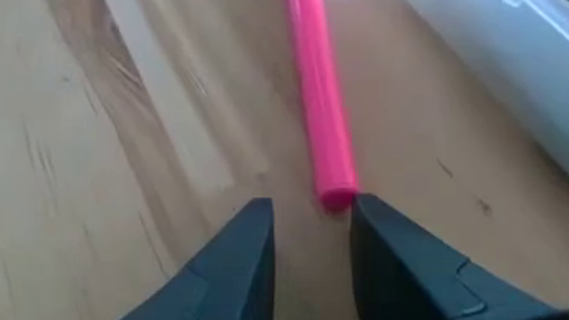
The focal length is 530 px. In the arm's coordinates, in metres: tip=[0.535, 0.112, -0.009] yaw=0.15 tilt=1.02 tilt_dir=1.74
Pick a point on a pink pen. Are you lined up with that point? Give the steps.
Pink pen: pixel (307, 26)
Spot straight below the gripper: (309, 219)
Error right in the picture ~ 0.001 m
Error up in the picture ~ 0.037 m
Picture right, in the arm's axes = (cos(yaw), sin(yaw)) = (cos(0.15), sin(0.15)) = (0.989, 0.149)
Picture up, in the arm's axes = (-sin(yaw), cos(yaw)) = (-0.149, 0.989)
Move = error right * picture right + error up * picture up = 0.001 * (0.989, 0.149) + 0.037 * (-0.149, 0.989) = (-0.005, 0.037) m
New position = tip + move = (0.535, 0.112) + (-0.005, 0.037) = (0.530, 0.149) m
Distance to move = sqrt((-0.005)**2 + 0.037**2) = 0.037 m
Lined up (within 0.02 m)? 0.037 >= 0.02, so no
